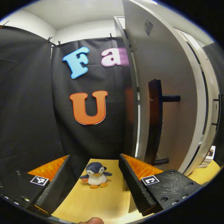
**Question:** Find the distance between the surface at (37, 154) and the small penguin plush at pixel (96, 175).
**Answer:** 45.2 cm

**Question:** From where this photo was taken, how far away is the surface at (48, 54)?
**Answer:** 61.9 cm

**Question:** Of the two, the small penguin plush at pixel (96, 175) and the surface at (141, 146), which is closest to the camera?
**Answer:** the surface at (141, 146)

**Question:** Can you tell how far the surface at (37, 154) is from the camera?
**Answer:** 49.3 cm

